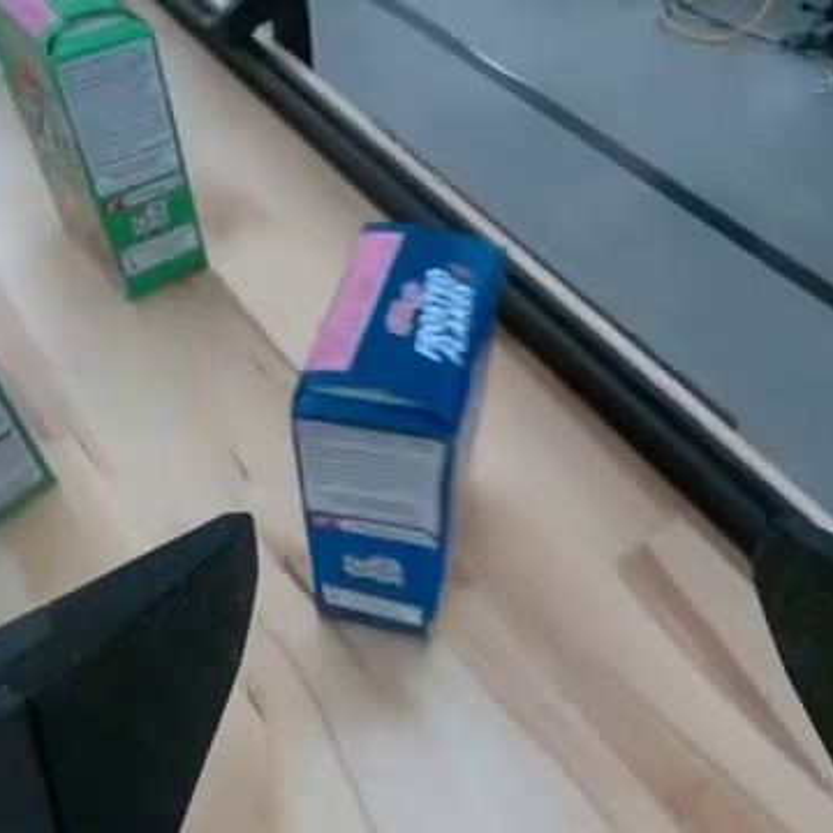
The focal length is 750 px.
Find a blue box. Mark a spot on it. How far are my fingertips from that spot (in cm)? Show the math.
Where the fingertips would meet: pixel (515, 550), depth ≈ 10.9 cm
Blue box: pixel (394, 426), depth ≈ 17.7 cm
Forward = object depth - fingertip depth = 17.7 - 10.9 = 6.8 cm
Right of the fingertips ≈ -2.2 cm
Down from the fingertips ≈ -1.7 cm
Distance = sqrt(forward^2 + right^2 + down^2) = sqrt(6.8^2 + (-2.2)^2 + (-1.7)^2) = 7.3 cm
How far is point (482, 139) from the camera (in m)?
2.123
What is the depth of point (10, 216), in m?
0.391
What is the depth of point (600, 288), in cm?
175.9
